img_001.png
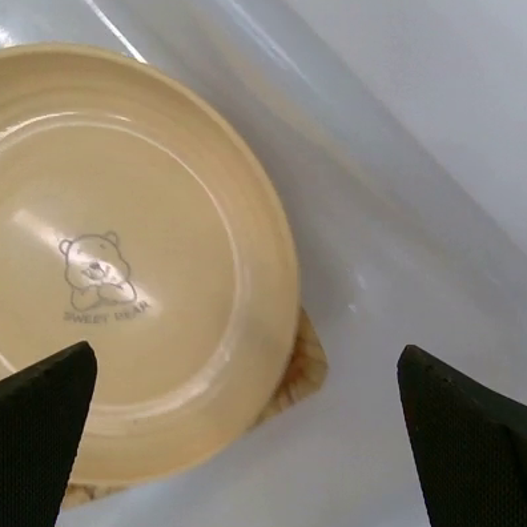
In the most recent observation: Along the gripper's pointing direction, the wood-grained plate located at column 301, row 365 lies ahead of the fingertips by 57 millimetres.
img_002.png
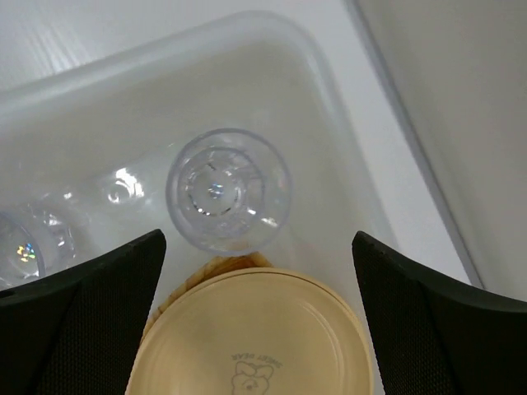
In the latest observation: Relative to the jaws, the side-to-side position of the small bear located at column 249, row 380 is 12 millimetres to the left.
